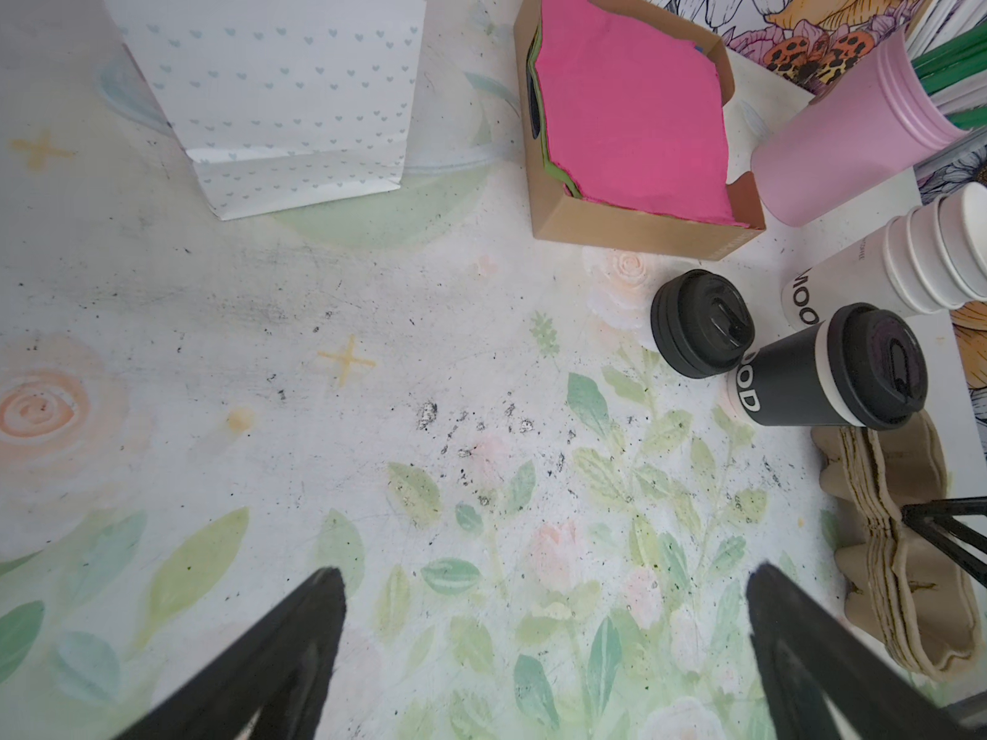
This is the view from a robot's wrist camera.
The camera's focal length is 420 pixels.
Suppose the planner mirrors the frame horizontally. Which side, right or left, holds the black lid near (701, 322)?
Left
Suppose the lens faces south horizontally: is the black lid more to the east or west of the image centre?
West
